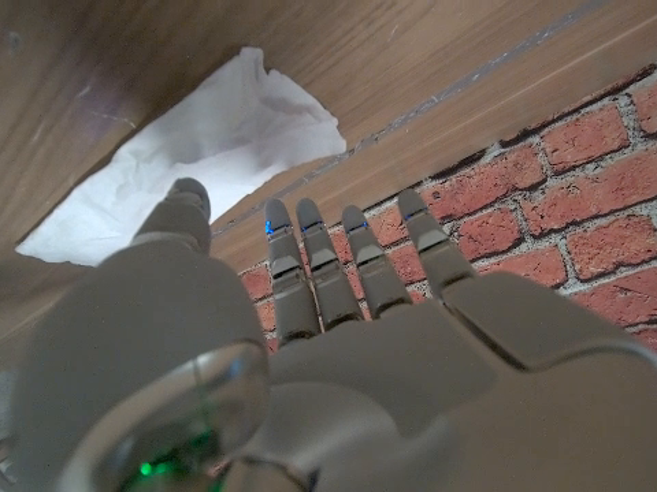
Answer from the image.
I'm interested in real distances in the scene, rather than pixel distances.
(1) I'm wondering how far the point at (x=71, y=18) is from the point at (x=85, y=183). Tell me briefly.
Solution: roughly 0.090 m
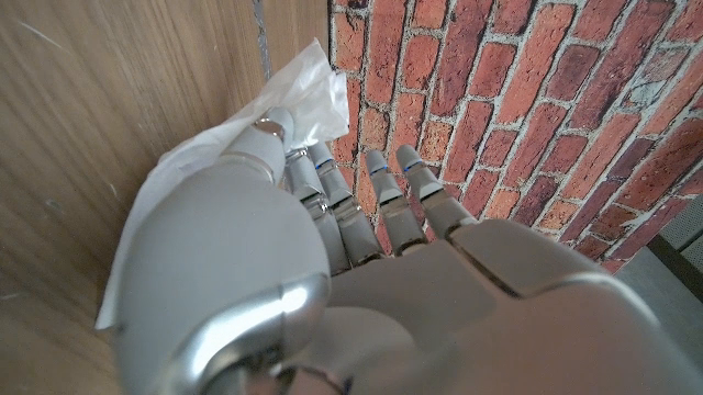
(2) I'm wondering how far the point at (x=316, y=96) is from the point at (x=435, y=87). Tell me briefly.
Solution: roughly 0.429 m
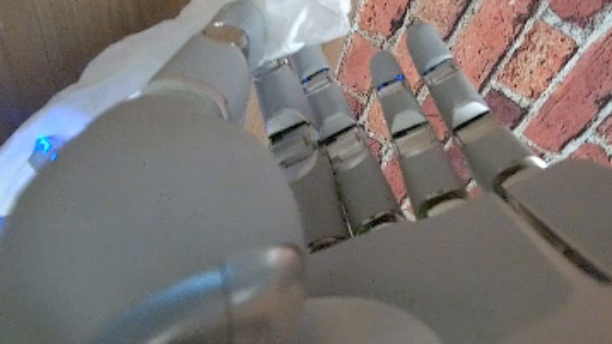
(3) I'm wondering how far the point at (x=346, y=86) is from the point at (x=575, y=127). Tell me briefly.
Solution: roughly 0.328 m
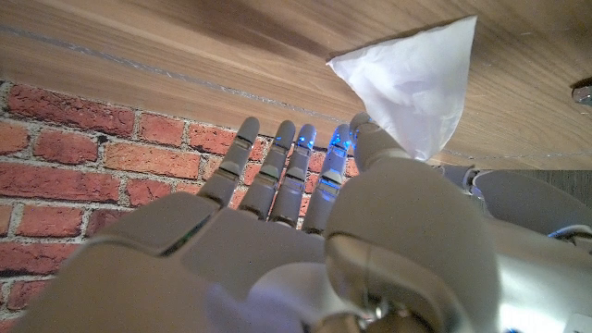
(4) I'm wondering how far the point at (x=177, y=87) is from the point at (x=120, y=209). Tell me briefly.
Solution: roughly 0.321 m
